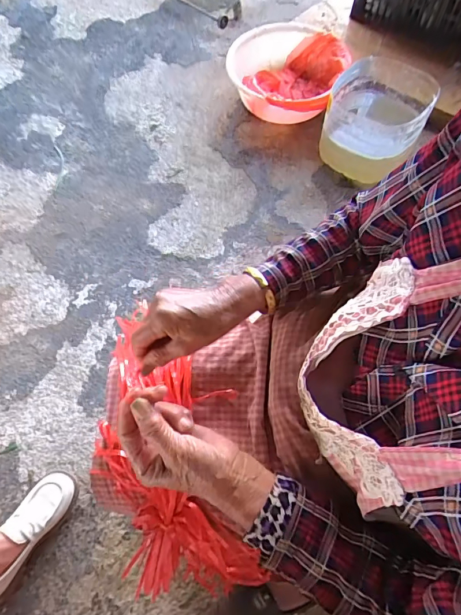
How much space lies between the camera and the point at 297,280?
453 mm

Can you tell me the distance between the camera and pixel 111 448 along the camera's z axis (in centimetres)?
47.9

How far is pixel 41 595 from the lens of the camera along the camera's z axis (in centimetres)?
73.1

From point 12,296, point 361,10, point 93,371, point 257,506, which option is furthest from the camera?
point 361,10

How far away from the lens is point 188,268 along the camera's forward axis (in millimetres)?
1000

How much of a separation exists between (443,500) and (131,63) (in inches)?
61.46

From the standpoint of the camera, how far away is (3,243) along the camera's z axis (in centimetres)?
107.1

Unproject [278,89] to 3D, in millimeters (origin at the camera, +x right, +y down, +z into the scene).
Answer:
(152, -694, 1245)

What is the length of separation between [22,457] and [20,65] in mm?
1319

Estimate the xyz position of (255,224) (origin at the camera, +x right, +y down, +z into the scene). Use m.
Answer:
(0.066, -0.224, 1.058)

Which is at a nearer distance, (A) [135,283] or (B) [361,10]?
(A) [135,283]

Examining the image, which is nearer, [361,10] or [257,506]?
[257,506]

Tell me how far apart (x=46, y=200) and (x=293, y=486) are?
1070 mm

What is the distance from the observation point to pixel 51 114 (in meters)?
1.274

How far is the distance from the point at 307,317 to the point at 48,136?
1.132 m

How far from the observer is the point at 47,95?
51.48 inches

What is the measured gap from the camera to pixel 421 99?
1.093 metres

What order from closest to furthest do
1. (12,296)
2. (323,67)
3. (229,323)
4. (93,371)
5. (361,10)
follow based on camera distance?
(229,323), (93,371), (12,296), (323,67), (361,10)

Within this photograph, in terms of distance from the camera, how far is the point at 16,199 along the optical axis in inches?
44.84

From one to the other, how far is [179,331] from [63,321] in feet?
2.197

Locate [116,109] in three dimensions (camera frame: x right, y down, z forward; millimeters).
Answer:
(-372, -645, 1277)

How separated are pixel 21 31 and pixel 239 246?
121.4 cm

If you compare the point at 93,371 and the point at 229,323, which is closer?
the point at 229,323
